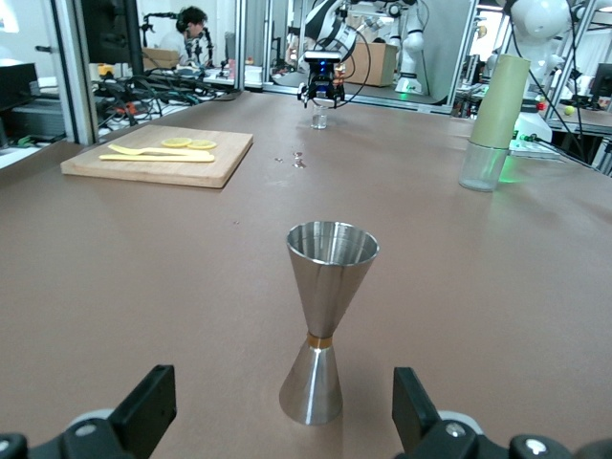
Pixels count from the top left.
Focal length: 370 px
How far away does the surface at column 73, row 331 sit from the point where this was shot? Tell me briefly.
Estimated at 26.9 centimeters.
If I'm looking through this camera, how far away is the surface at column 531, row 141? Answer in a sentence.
That's 106.2 centimeters.
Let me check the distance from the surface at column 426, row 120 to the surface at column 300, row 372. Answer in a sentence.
It's about 156.6 centimeters.
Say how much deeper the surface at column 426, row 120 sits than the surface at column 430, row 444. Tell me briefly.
149.5 centimeters behind.
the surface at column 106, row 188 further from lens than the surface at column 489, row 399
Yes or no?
yes
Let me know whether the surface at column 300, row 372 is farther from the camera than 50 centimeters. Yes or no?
no
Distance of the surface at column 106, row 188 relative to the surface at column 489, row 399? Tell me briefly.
Just about 51.9 centimeters.
